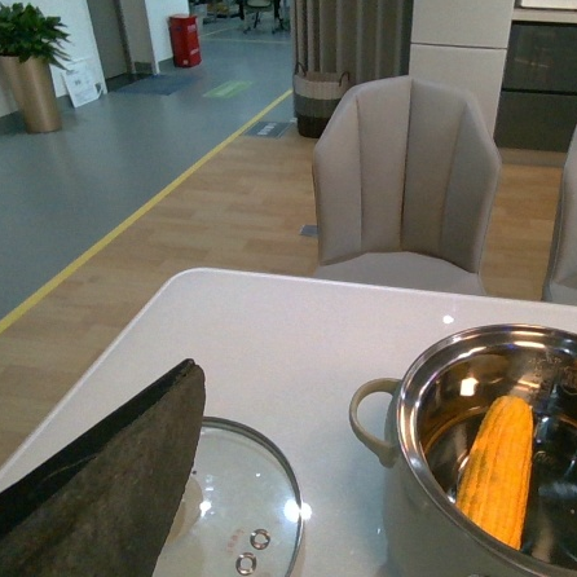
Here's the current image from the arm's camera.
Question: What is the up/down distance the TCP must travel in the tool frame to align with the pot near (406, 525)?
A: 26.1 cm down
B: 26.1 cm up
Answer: A

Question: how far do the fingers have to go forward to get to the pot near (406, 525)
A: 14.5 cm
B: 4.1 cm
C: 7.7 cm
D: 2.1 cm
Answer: A

